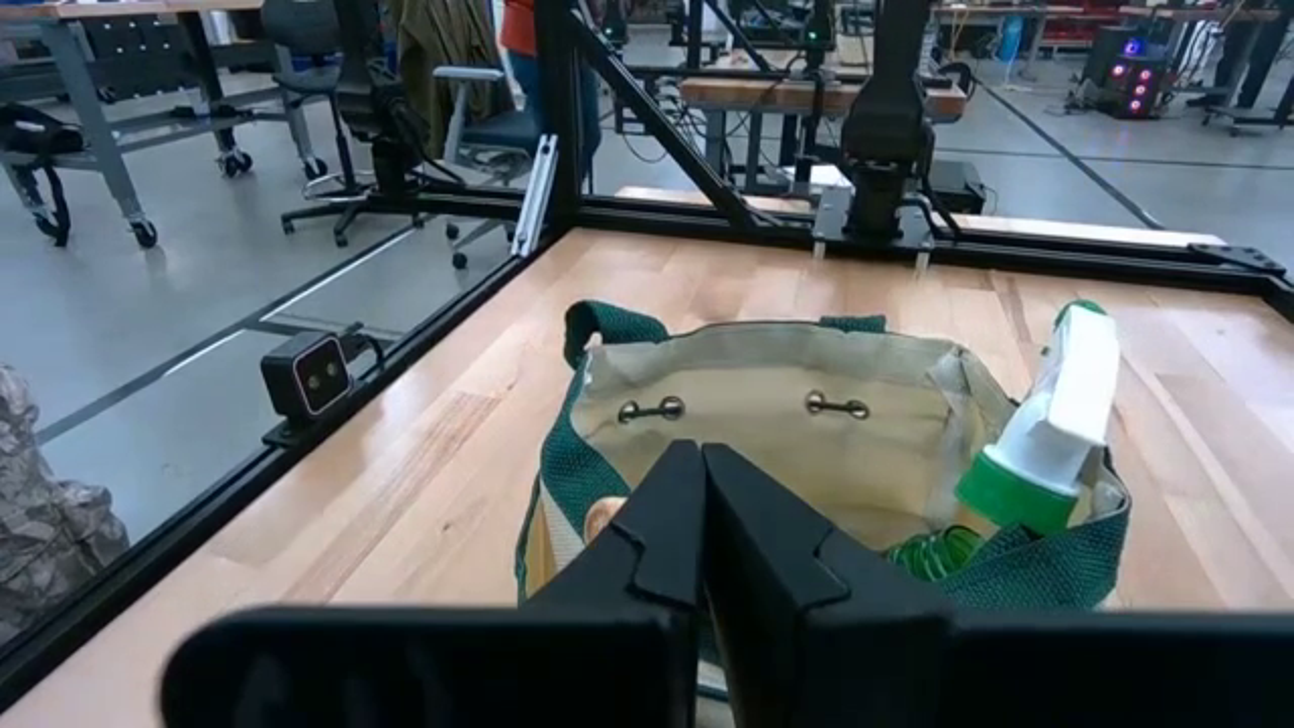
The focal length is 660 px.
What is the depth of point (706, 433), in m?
0.24
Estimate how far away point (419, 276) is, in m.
2.65
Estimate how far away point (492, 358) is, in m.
0.52
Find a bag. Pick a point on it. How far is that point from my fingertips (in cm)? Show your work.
Where the fingertips would meet: at (708, 473), depth: about 10.9 cm
Bag: at (37, 134), depth: about 275.7 cm
Ahead = object depth - fingertip depth = 275.7 - 10.9 = 264.8 cm
Right of the fingertips: about -257.6 cm
Down from the fingertips: about -97.7 cm
Total distance = sqrt(ahead^2 + right^2 + down^2) = sqrt(264.8^2 + (-257.6)^2 + (-97.7)^2) = 382.1 cm
